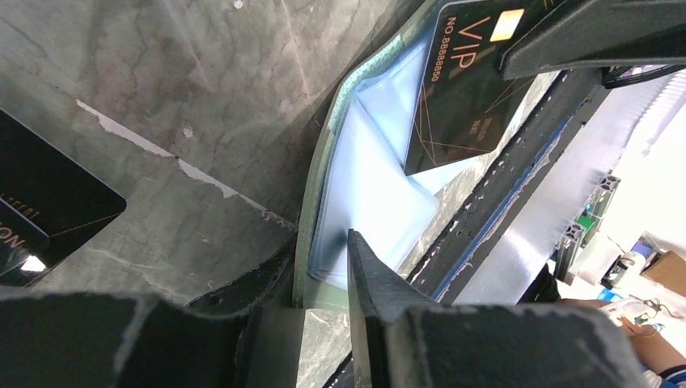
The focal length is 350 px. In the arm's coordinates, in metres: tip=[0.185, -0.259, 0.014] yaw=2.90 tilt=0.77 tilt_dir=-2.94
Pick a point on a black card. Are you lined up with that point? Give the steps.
Black card: pixel (467, 104)
Spot straight below the gripper: (327, 237)
Error right in the picture: about 0.063 m
Error up in the picture: about 0.049 m
Picture right, in the arm's axes = (cos(yaw), sin(yaw)) = (cos(2.90), sin(2.90)) = (-0.971, 0.239)
Picture up, in the arm's axes = (-sin(yaw), cos(yaw)) = (-0.239, -0.971)
Move = error right * picture right + error up * picture up = 0.063 * (-0.971, 0.239) + 0.049 * (-0.239, -0.971) = (-0.073, -0.033) m
New position = tip + move = (0.185, -0.259) + (-0.073, -0.033) = (0.112, -0.292) m
Distance to move = sqrt((-0.073)^2 + (-0.033)^2) = 0.080 m
Lined up (within 0.02 m)? 0.080 >= 0.02, so no
